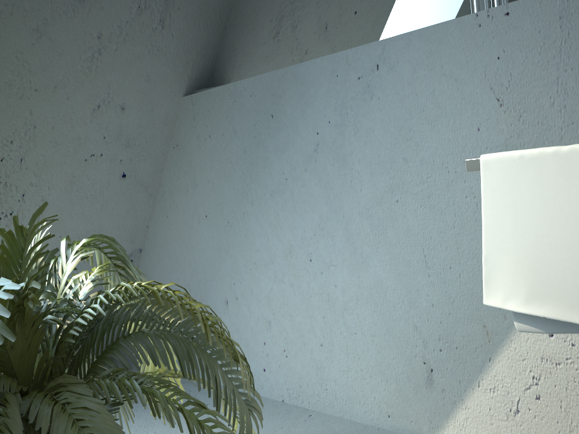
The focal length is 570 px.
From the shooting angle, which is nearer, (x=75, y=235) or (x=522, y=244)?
(x=522, y=244)

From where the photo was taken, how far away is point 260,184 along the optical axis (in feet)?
6.88

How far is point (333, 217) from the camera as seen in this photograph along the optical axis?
1.88 meters

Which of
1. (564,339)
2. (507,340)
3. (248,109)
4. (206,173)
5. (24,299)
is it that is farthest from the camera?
(206,173)

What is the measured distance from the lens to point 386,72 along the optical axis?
1661 mm

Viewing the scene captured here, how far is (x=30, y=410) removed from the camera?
3.43 ft

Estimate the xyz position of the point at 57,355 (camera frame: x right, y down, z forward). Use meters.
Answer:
(-0.50, 0.30, 1.24)

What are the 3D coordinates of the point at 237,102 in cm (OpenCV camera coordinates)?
(-19, -42, 211)

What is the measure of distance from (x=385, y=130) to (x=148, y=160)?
3.68ft

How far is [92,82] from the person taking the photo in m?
2.01

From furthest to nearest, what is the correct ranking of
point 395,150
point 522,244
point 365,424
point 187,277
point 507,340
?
point 187,277
point 365,424
point 395,150
point 507,340
point 522,244

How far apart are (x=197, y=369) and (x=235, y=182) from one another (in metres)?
1.03

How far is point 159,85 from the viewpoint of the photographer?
7.25ft

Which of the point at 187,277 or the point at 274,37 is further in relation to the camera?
the point at 187,277

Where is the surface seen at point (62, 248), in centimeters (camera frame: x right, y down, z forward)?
(-56, 8, 141)

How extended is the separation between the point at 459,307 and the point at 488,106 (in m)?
0.56

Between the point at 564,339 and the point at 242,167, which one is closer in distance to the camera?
the point at 564,339

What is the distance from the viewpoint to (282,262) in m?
2.08

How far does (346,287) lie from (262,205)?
0.45 metres

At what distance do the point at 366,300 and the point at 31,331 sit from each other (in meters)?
1.03

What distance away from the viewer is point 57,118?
2.00 m

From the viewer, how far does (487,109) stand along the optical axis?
1.48 meters

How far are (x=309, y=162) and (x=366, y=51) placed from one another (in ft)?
1.36
